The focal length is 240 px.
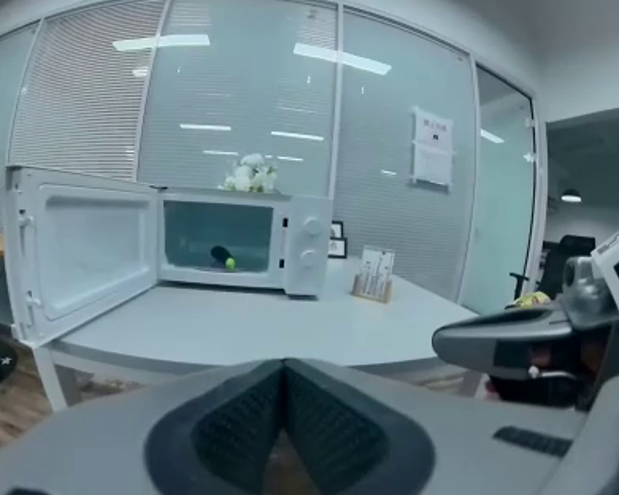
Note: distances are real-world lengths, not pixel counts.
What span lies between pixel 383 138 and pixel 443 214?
64.6cm

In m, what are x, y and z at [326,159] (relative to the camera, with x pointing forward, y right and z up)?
(1.282, 0.098, 0.486)

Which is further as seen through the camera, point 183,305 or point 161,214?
point 161,214

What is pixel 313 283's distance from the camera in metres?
0.58

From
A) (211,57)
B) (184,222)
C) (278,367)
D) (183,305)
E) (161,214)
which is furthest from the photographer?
(211,57)

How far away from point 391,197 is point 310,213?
1007 millimetres

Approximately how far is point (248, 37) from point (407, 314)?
5.119 feet

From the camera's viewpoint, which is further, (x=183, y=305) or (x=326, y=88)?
(x=326, y=88)

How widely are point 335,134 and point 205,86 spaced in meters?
0.76

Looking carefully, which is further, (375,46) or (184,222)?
(375,46)

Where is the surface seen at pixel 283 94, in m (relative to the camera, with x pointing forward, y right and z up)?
(1.171, -0.126, 0.839)

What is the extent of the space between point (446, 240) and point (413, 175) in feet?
1.67

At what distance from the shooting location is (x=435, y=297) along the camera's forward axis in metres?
0.71

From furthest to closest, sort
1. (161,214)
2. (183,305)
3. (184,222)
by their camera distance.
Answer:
1. (184,222)
2. (161,214)
3. (183,305)

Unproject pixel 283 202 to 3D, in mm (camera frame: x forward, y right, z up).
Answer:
(572, -62, 110)

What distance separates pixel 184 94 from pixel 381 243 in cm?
140.8

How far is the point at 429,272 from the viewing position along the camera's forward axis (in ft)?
5.10

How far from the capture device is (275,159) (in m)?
1.22

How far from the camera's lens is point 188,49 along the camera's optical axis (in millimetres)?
1004

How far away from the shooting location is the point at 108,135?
97.4 cm

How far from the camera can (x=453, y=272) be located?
1608mm

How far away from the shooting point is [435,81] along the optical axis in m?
1.37

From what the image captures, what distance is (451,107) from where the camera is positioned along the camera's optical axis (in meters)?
1.43
